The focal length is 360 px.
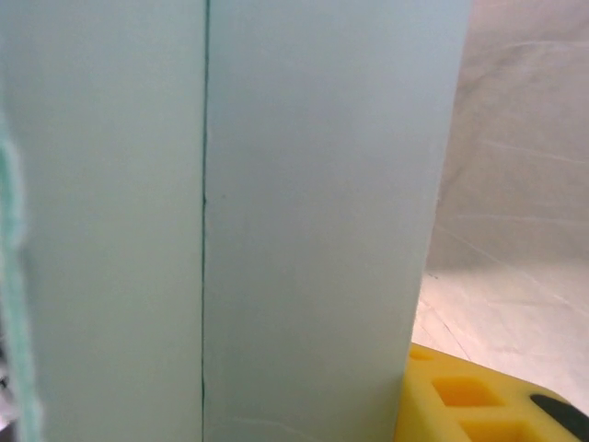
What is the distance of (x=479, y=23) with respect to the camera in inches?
5.37

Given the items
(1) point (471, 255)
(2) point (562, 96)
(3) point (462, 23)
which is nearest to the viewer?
(3) point (462, 23)

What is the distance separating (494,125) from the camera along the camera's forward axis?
132 mm

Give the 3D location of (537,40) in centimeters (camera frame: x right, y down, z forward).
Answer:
(8.3, -6.1, 12.1)

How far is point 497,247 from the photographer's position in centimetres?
13.1

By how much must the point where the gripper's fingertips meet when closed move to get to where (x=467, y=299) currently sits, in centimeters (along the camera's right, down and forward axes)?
(6.7, -0.5, 4.7)

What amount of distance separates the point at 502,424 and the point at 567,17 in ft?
0.412

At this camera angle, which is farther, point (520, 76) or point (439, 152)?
point (520, 76)

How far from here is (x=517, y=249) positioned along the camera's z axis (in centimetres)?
12.5

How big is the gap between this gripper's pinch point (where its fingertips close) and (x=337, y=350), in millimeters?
28

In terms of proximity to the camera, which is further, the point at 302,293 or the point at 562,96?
the point at 562,96

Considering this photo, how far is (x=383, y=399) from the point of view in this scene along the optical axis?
0.070 metres

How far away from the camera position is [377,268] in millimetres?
64

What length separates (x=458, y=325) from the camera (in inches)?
5.62

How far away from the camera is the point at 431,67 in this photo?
5.6 cm

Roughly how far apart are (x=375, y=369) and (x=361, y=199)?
0.110 feet

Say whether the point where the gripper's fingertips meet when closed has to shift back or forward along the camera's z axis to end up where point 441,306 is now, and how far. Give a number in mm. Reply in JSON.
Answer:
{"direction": "forward", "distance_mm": 56}

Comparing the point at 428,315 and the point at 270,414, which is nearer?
the point at 270,414

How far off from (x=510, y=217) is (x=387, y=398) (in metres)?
0.092

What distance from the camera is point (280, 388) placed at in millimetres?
70

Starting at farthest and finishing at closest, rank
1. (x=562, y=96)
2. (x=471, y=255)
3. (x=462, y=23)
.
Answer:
(x=471, y=255)
(x=562, y=96)
(x=462, y=23)

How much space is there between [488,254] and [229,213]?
0.112 meters

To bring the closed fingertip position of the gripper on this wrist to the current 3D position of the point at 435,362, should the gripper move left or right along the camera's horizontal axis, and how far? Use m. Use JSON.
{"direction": "right", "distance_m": 0.029}

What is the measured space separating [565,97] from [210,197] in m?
0.120

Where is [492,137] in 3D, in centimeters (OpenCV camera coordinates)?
(7.5, -3.1, 13.3)

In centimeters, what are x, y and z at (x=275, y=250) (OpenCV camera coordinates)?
(-0.3, 0.5, 6.3)

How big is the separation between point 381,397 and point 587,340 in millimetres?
84
